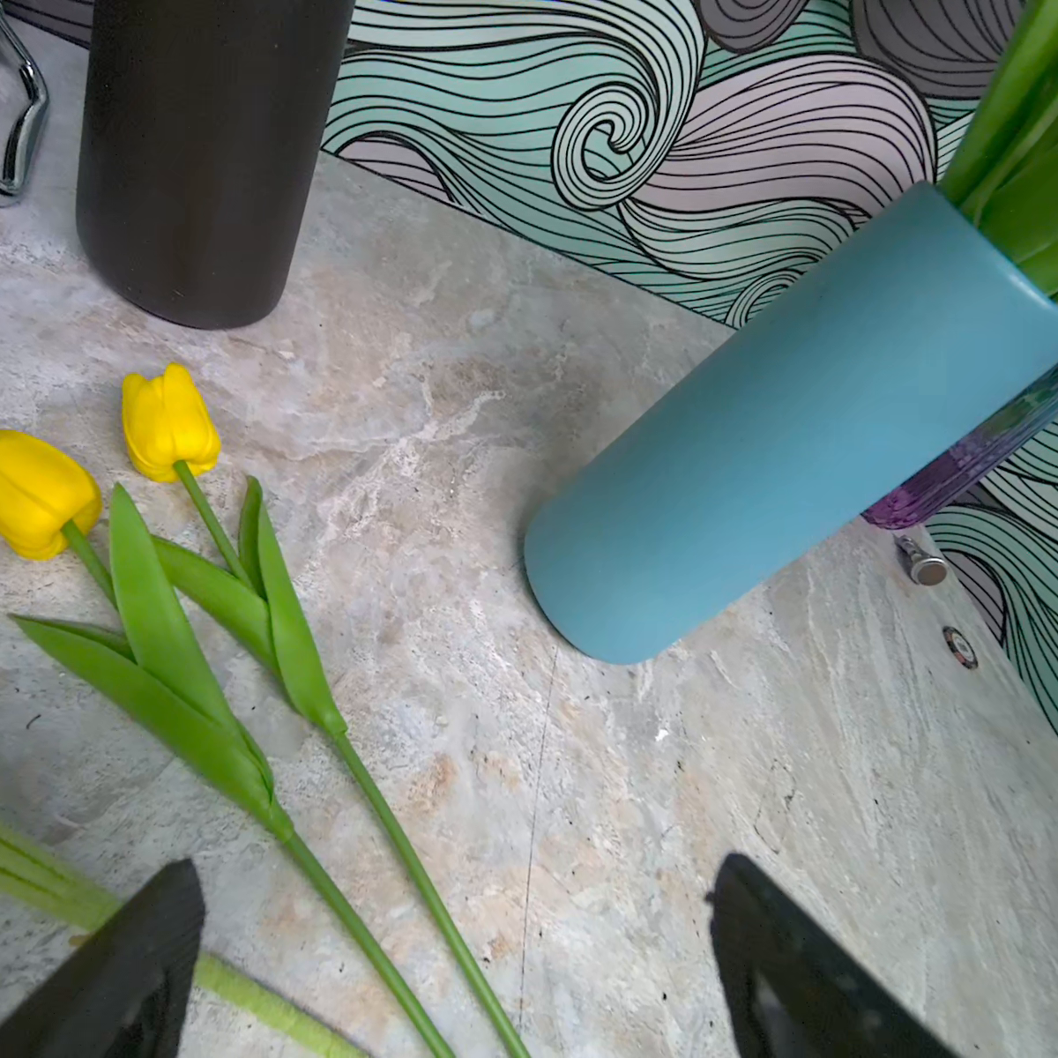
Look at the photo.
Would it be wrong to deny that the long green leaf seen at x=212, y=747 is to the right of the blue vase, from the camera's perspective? no
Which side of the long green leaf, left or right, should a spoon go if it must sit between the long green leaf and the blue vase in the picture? right
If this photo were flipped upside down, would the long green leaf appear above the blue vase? yes
